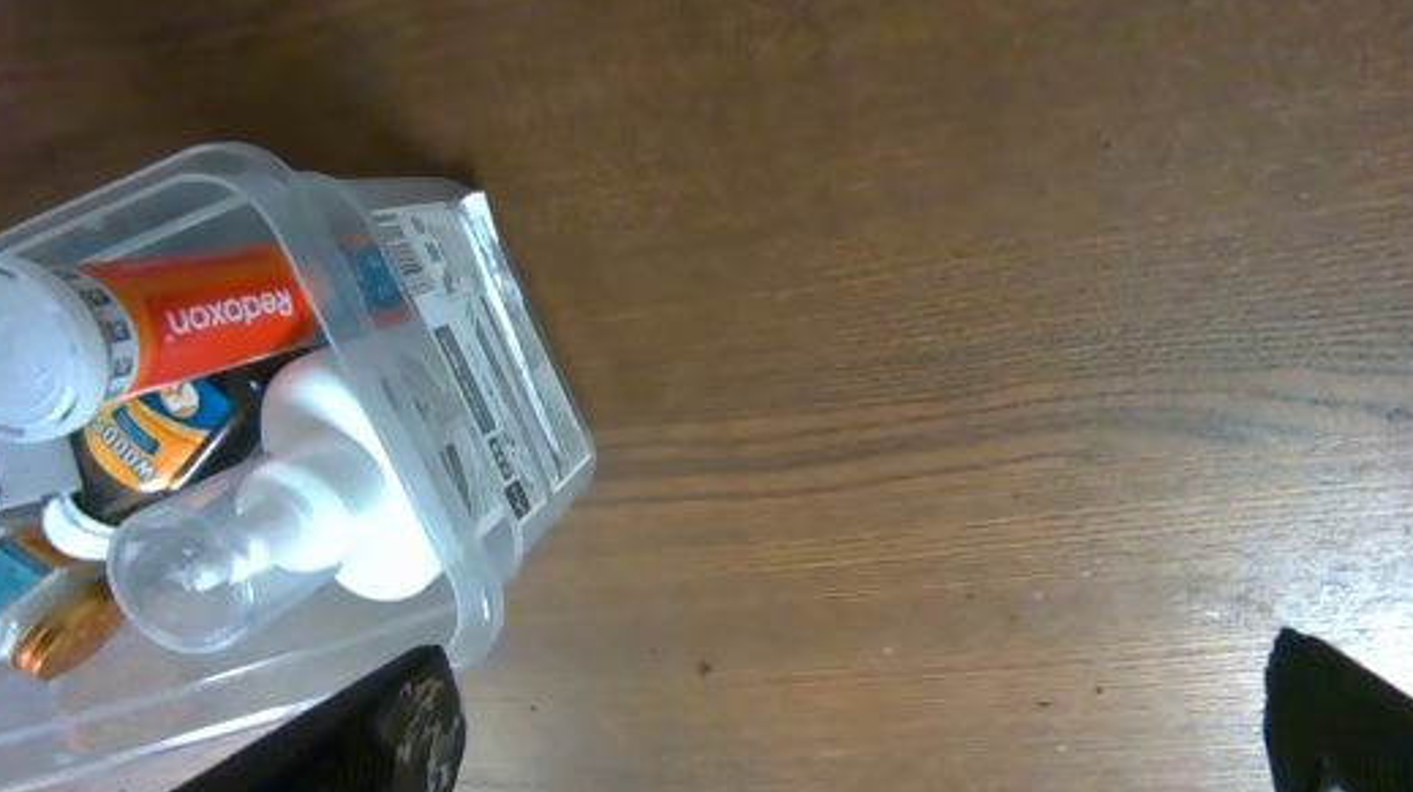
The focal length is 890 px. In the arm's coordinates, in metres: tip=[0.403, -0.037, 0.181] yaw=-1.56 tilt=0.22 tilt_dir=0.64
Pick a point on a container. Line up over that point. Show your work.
Container: pixel (142, 700)
Going straight down, the gripper lands at: (911, 334)
Error right in the image: about -0.230 m
Error up in the image: about -0.108 m
Image right, in the arm's axes = (cos(yaw), sin(yaw)) = (cos(-1.56), sin(-1.56)) = (0.011, -1.000)
Image up, in the arm's axes = (-sin(yaw), cos(yaw)) = (1.000, 0.011)
Move = error right * image right + error up * image up = -0.230 * (0.011, -1.000) + (-0.108) * (1.000, 0.011) = (-0.111, 0.229) m
Target = tip + move = (0.403, -0.037) + (-0.111, 0.229) = (0.292, 0.192) m
Length of the move = sqrt((-0.111)^2 + 0.229^2) = 0.254 m
Already lined up (within 0.02 m)? 0.254 >= 0.02, so no
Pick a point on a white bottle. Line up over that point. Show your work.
White bottle: pixel (300, 521)
Going straight down, the gripper lands at: (911, 334)
Error right in the image: about -0.121 m
Error up in the image: about -0.018 m
Image right, in the arm's axes = (cos(yaw), sin(yaw)) = (cos(-1.56), sin(-1.56)) = (0.011, -1.000)
Image up, in the arm's axes = (-sin(yaw), cos(yaw)) = (1.000, 0.011)
Move = error right * image right + error up * image up = -0.121 * (0.011, -1.000) + (-0.018) * (1.000, 0.011) = (-0.019, 0.121) m
Target = tip + move = (0.403, -0.037) + (-0.019, 0.121) = (0.384, 0.084) m
Length of the move = sqrt((-0.019)^2 + 0.121^2) = 0.122 m
Already lined up (within 0.02 m)? 0.122 >= 0.02, so no
